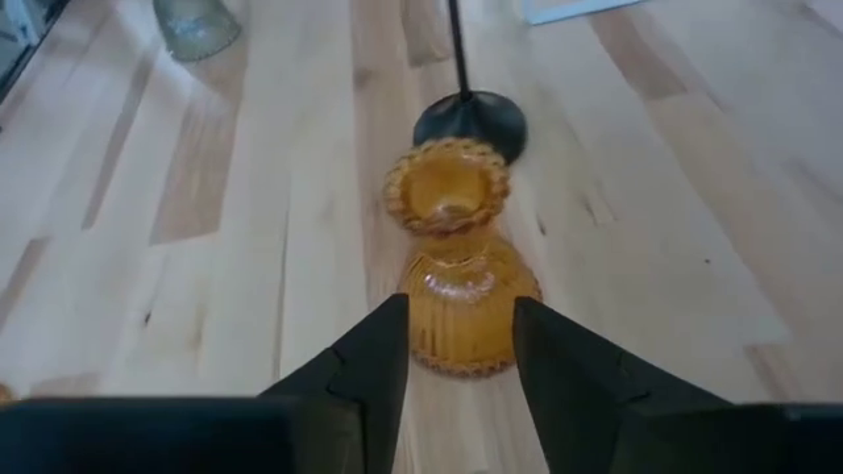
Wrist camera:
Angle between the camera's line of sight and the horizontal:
55°
